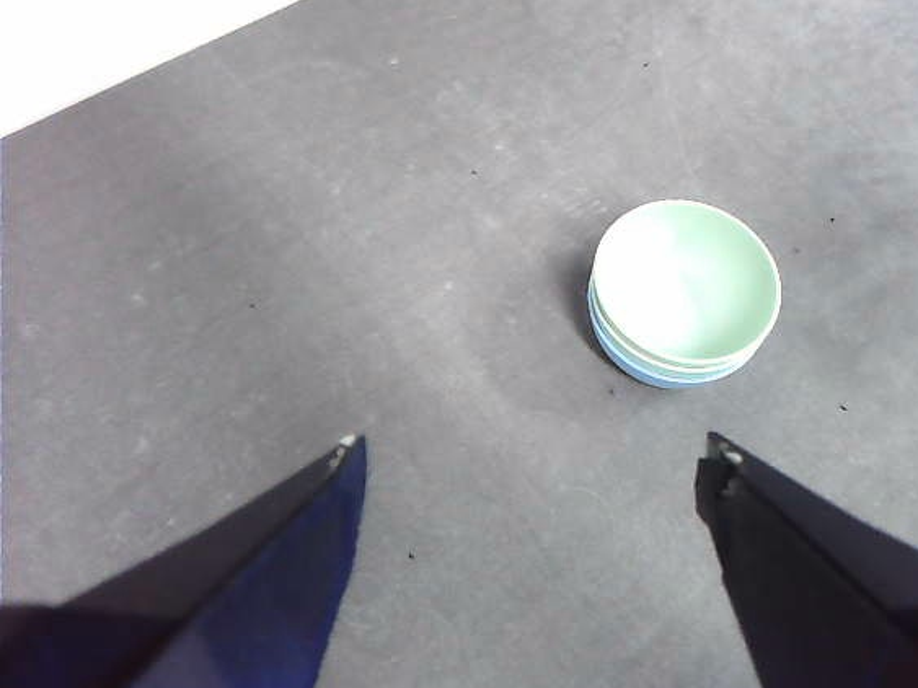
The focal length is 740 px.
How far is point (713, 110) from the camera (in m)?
0.74
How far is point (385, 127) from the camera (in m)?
0.70
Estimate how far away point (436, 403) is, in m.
0.57
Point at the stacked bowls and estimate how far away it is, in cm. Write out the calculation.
Pixel: (685, 294)
Edges: (586, 293), (781, 293)
Apparent size = 781 - 586 = 195 px
Actual size: about 15.4 cm
Depth = focal length * actual size / apparent size = 740 * 15.4 / 195 = 58.4 cm
